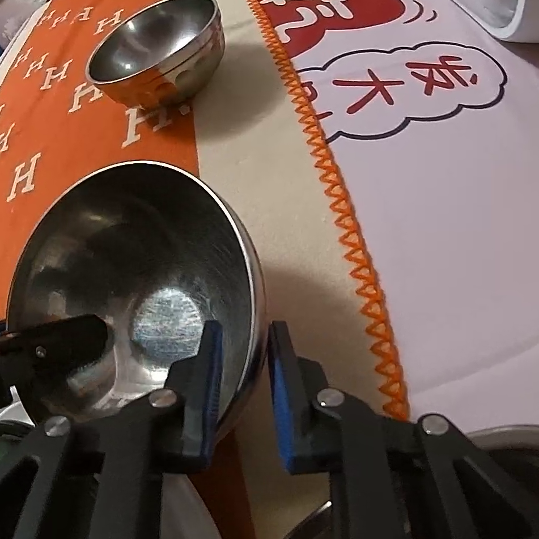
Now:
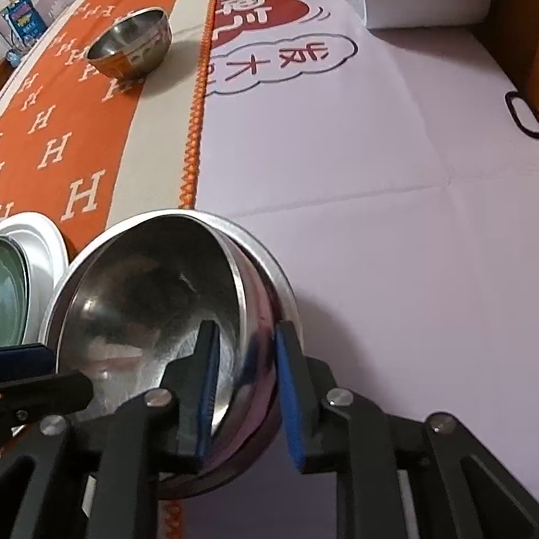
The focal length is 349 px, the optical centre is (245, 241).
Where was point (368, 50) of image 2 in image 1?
[516, 72]
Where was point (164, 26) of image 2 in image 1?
[218, 22]
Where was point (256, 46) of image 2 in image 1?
[364, 55]
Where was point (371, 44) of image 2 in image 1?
[513, 62]
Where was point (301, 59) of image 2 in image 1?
[445, 82]
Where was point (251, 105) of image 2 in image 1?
[419, 161]
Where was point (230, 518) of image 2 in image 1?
out of view
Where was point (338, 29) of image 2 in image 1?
[463, 36]
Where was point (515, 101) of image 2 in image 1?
out of view
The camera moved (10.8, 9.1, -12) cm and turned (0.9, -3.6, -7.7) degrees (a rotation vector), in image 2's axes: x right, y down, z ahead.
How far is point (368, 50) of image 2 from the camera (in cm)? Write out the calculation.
In image 1: (516, 72)
Lens distortion: too large to triangulate
Depth by eye: about 28.4 cm
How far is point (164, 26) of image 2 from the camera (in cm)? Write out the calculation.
In image 1: (218, 22)
Lens distortion: too large to triangulate
Depth by eye: about 33.3 cm
